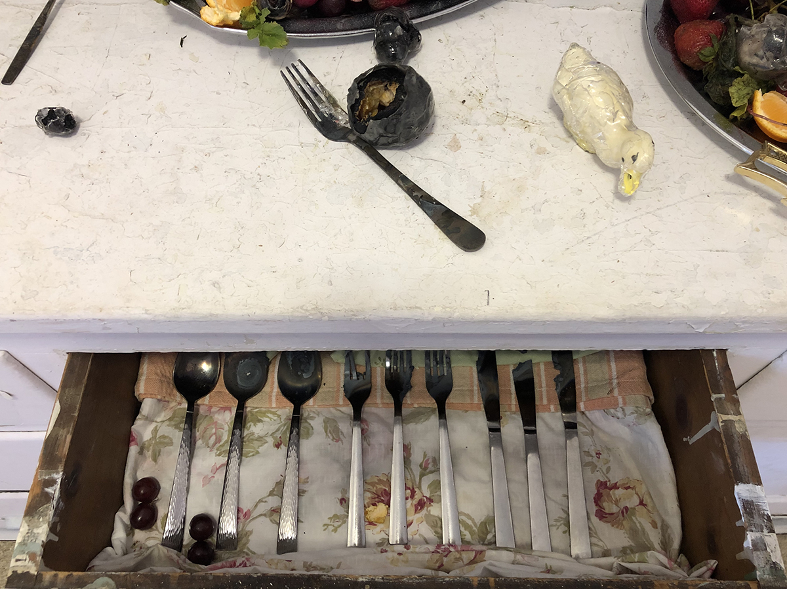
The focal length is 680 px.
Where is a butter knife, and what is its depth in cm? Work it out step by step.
Pixel: (572, 455)
Endpoints: (563, 352), (582, 557)
Span in pixels = √((582 - 563)² + (557 - 352)²) = 206 px
Actual span ≈ 17.3 cm
Depth = focal length × actual span / span in pixels = 680 × 17.3 / 206 = 57.1 cm
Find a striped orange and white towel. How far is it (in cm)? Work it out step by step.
Pixel: (589, 374)
Endpoints: (136, 386), (644, 382)
Span in pixels = √((644 - 136)² + (386 - 382)²) = 508 px
Actual span ≈ 44.7 cm
Depth = focal length × actual span / span in pixels = 680 × 44.7 / 508 = 59.8 cm
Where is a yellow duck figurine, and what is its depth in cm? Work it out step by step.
Pixel: (602, 116)
Endpoints: (566, 51), (638, 185)
Span in pixels = √((638 - 566)² + (185 - 51)²) = 152 px
Actual span ≈ 11.2 cm
Depth = focal length × actual span / span in pixels = 680 × 11.2 / 152 = 50.1 cm
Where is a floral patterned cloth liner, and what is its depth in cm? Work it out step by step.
Pixel: (324, 479)
Endpoints: (126, 474), (673, 479)
Span in pixels = √((673 - 126)² + (479 - 474)²) = 547 px
Actual span ≈ 46.2 cm
Depth = focal length × actual span / span in pixels = 680 × 46.2 / 547 = 57.4 cm
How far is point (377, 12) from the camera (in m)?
0.56
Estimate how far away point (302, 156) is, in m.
0.53
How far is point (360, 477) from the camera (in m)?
0.56
